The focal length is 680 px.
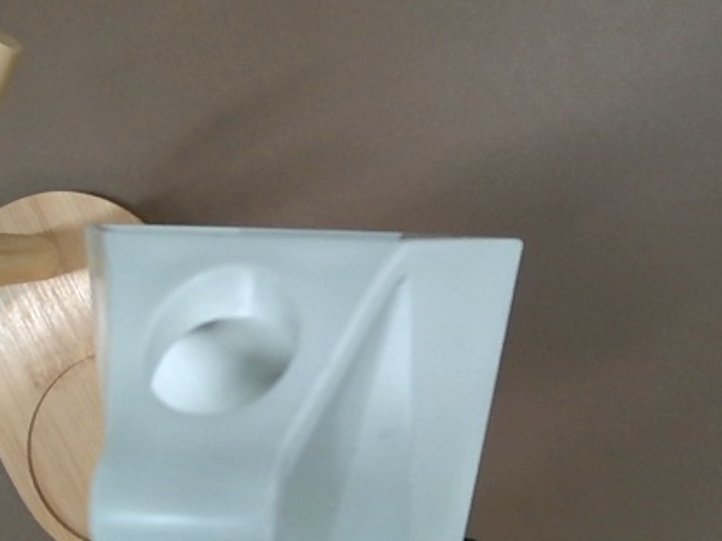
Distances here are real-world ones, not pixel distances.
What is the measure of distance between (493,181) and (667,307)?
0.13 metres

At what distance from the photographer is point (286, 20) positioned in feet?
1.23

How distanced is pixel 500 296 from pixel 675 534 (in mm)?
376

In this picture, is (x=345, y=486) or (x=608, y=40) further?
(x=608, y=40)

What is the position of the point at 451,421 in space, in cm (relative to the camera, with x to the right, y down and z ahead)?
(1.7, 2.8, 12.4)

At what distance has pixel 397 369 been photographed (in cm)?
11.5

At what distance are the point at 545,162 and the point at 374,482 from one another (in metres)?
0.31

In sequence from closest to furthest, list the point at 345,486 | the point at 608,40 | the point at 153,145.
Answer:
the point at 345,486, the point at 153,145, the point at 608,40

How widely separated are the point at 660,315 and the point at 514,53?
175 millimetres

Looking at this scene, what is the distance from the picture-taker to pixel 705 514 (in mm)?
416

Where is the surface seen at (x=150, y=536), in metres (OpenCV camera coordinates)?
(-0.026, 0.033, 0.079)

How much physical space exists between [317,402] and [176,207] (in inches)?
11.84

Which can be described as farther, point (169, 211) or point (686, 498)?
point (686, 498)

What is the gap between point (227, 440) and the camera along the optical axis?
0.282 ft

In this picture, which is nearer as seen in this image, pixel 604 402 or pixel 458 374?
pixel 458 374

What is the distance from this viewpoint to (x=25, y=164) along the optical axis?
1.192ft

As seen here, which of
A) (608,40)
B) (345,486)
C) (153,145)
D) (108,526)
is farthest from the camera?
(608,40)

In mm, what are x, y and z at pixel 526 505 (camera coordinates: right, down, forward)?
(101, 143, 403)

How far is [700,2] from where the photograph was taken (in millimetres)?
402

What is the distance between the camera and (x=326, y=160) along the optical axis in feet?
1.25

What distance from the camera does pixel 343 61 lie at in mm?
381

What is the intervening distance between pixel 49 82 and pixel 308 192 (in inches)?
5.91

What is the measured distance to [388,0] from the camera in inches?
15.05
